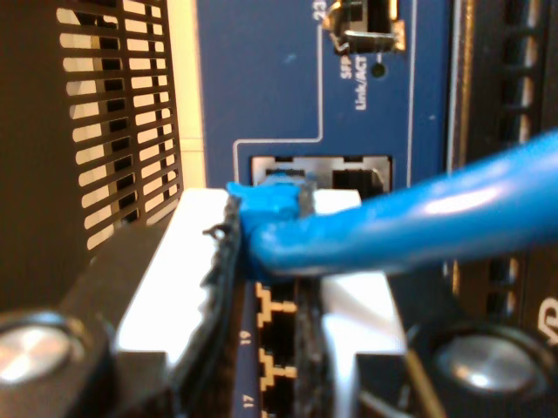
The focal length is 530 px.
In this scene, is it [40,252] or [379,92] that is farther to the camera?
[40,252]

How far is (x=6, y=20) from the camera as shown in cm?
29.6

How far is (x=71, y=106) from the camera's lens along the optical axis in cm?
35.8

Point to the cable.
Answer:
(418,222)

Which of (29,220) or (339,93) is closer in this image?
(339,93)

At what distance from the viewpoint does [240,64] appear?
0.348 feet

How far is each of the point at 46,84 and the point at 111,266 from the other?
0.290m

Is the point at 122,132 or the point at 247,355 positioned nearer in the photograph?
the point at 247,355

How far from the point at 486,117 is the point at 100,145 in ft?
1.158

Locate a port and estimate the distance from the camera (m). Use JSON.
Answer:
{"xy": [318, 170], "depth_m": 0.110}

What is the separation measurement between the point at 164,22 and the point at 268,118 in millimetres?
473

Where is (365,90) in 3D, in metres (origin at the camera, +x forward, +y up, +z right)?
(0.104, 0.023, 0.016)

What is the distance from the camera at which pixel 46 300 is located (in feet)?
1.101

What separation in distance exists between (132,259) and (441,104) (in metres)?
0.063

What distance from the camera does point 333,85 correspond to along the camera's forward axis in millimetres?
105

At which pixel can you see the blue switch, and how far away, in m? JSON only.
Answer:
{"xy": [262, 78], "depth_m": 0.106}

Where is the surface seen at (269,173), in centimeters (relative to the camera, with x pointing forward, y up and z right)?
(11.2, 0.7, -0.3)

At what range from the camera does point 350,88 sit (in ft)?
0.343

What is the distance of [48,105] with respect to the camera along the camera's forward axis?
13.14 inches

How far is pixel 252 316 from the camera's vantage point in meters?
0.120
